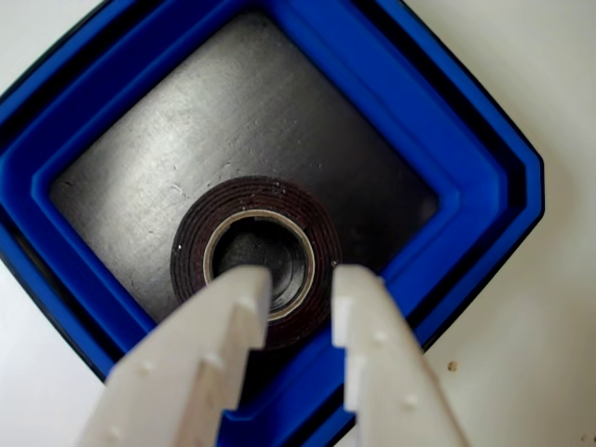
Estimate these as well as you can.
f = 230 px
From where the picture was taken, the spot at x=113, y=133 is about 13.6 cm away.
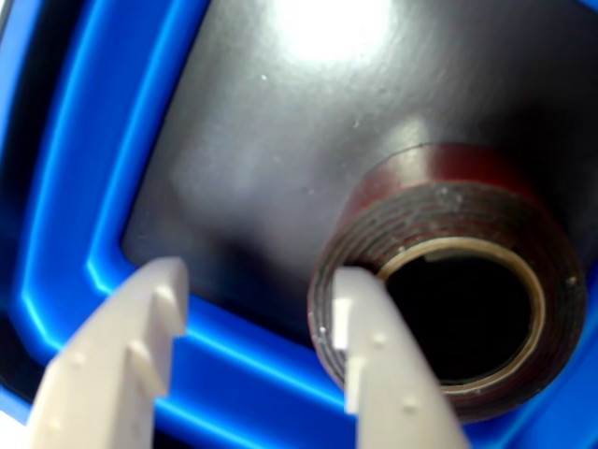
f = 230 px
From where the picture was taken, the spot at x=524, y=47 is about 10.2 cm away.
